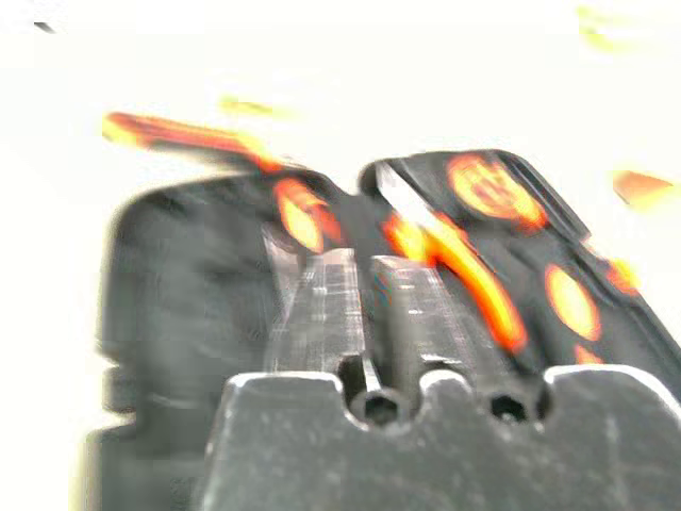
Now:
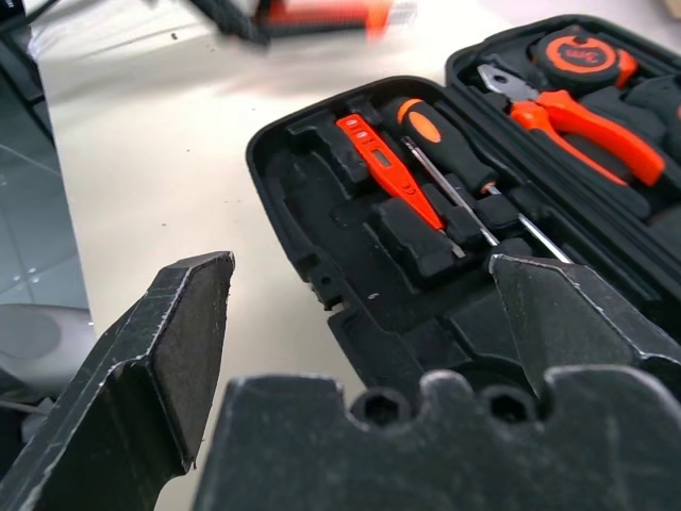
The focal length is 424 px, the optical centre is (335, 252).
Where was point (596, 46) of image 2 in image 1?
[506, 185]
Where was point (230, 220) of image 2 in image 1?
[84, 277]
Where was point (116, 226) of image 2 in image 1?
out of view
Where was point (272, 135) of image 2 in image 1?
[153, 199]
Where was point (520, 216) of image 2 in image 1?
hidden
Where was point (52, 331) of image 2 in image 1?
out of view
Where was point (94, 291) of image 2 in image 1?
out of view
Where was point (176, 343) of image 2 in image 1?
on the gripper
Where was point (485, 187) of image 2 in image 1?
hidden
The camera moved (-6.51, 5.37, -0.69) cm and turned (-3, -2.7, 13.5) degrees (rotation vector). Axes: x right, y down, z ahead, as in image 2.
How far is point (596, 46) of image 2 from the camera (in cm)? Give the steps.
Match in image 1: (506, 185)
Lens distortion: small
Corrected for the turn = (506, 185) rotated by (3, 2.7, -13.5) degrees = (508, 119)
Shift in x = 508 - 596 = -88 px
Pixels from centre = 508 - 335 = 173 px
Depth = (focal length * move right - pixels from centre * move ahead) / shift = (424 * (-6.51) - 173 * (-0.69)) / (-88) = (-2760.24 - (-119.37)) / (-88) = -2640.87 / (-88) = 30.0 cm
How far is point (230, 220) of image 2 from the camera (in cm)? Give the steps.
Match in image 1: (84, 277)
Lens distortion: small
Corrected for the turn = (84, 277) rotated by (3, 2.7, -13.5) degrees = (121, 308)
Shift in x = 121 - 230 = -109 px
Pixels from centre = 121 - 335 = -214 px
Depth = (focal length * move right - pixels from centre * move ahead) / shift = (424 * (-6.51) - (-214) * (-0.69)) / (-109) = (-2760.24 - 147.66) / (-109) = -2907.9 / (-109) = 26.7 cm
